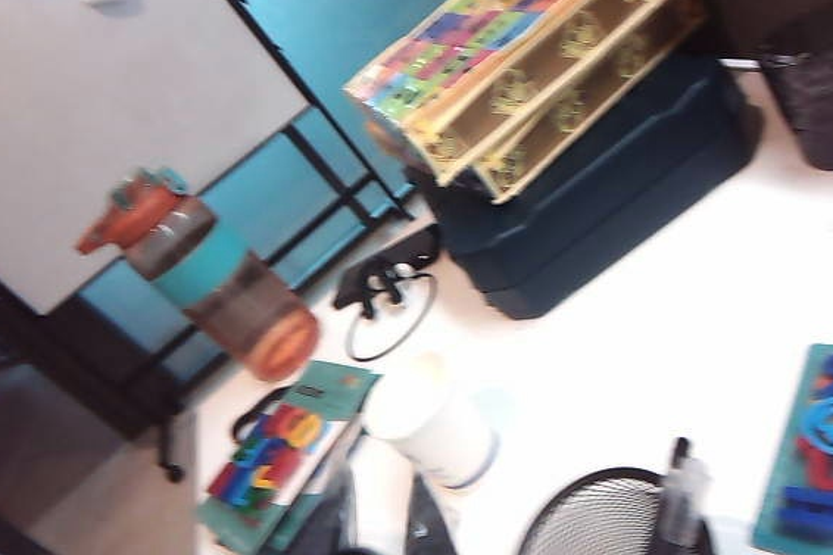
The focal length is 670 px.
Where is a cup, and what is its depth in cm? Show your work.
Location: (418, 409)
Endpoints: (385, 375), (483, 473)
Apparent span = sqrt((483 - 385)^2 + (473 - 375)^2) = 139 px
Physical span: about 9.7 cm
Depth = focal length * physical span / apparent span = 670 * 9.7 / 139 = 46.8 cm
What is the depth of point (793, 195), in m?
0.510
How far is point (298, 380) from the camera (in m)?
0.694
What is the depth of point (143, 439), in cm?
283.4
